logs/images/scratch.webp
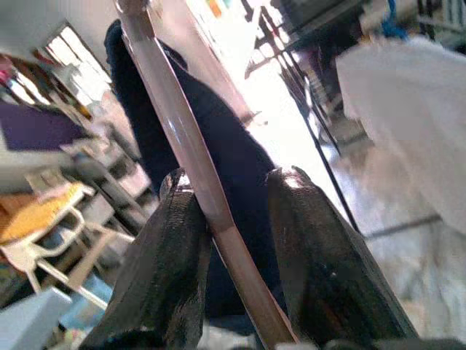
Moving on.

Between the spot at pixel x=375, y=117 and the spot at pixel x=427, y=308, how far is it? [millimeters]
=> 627
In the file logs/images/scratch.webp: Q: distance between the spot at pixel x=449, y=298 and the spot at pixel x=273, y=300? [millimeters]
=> 1054
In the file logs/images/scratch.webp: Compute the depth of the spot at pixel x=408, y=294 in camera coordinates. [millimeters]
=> 932
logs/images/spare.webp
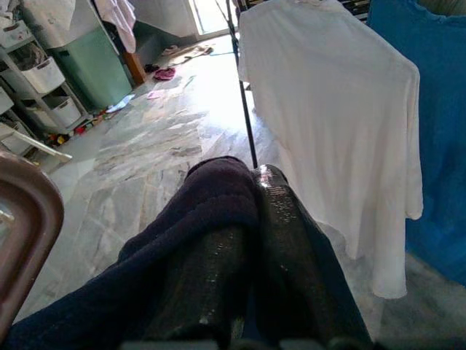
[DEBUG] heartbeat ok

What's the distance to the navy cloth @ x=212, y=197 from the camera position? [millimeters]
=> 67
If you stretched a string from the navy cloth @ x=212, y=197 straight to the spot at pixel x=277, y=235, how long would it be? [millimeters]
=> 17
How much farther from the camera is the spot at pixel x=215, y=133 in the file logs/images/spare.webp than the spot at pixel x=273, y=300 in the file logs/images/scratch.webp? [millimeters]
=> 1580
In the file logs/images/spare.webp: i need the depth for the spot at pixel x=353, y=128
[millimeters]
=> 564
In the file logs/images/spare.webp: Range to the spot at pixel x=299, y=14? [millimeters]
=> 544
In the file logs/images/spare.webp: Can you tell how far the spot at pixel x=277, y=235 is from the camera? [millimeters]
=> 61
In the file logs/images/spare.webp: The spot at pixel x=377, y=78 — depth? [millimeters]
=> 478
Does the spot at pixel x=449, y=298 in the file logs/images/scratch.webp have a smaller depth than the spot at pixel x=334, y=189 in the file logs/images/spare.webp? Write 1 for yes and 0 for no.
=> 0
